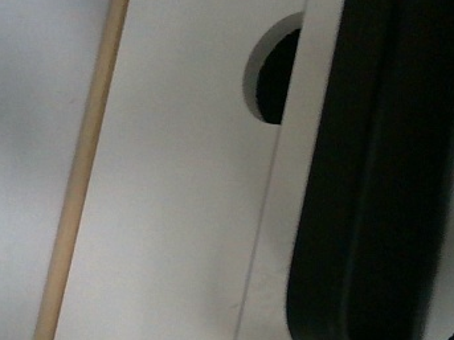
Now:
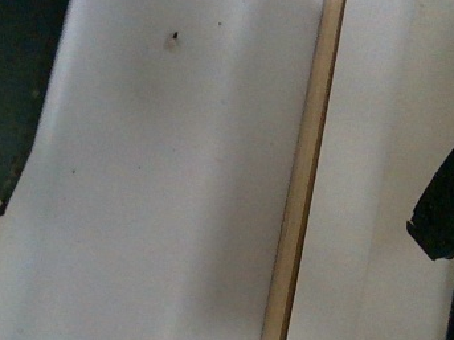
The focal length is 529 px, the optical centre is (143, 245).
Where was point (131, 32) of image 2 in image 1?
out of view
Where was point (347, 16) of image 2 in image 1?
out of view
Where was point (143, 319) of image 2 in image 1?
out of view
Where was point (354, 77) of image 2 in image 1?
out of view
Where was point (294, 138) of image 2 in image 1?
out of view
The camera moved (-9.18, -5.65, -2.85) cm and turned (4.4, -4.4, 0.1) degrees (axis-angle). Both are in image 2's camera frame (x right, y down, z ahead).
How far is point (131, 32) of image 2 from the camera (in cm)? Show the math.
Same point in image 1: out of view, so can't triangulate
Depth by eye: about 24.2 cm
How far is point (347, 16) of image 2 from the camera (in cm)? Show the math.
Same point in image 1: out of view, so can't triangulate
Depth by eye: about 30.1 cm
